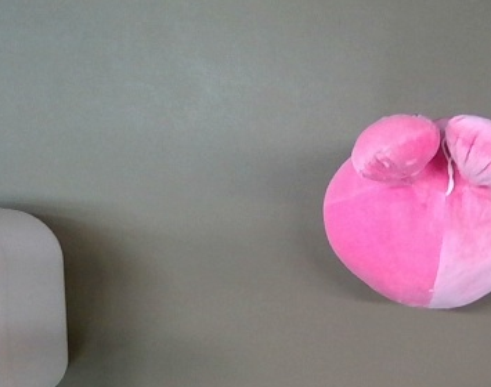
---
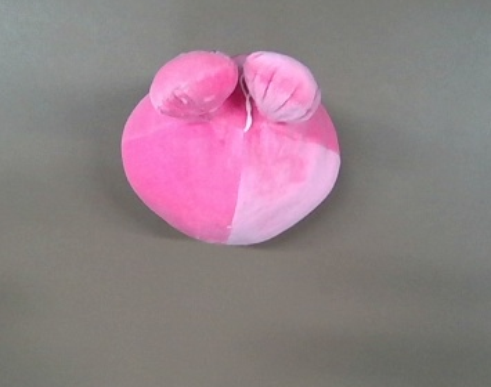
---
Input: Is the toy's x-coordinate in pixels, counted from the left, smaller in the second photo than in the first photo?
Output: Yes.
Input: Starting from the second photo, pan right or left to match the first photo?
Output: Left.
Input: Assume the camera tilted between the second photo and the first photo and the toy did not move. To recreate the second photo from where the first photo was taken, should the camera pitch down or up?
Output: Down.
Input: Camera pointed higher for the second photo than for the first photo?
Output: No.
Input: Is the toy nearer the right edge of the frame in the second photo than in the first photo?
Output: No.
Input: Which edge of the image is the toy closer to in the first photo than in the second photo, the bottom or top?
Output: Bottom.
